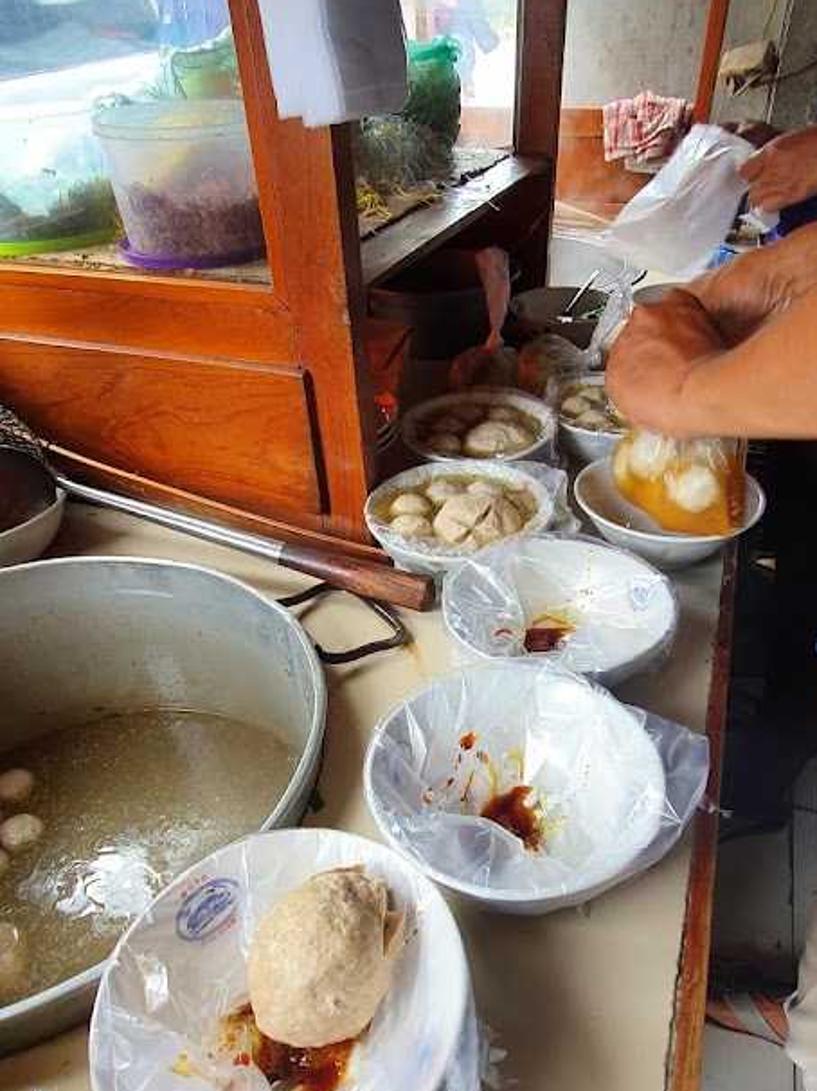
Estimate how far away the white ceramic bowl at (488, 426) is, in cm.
128.6
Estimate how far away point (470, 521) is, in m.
1.067
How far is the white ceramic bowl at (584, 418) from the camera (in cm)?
127.7
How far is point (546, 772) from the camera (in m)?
0.757
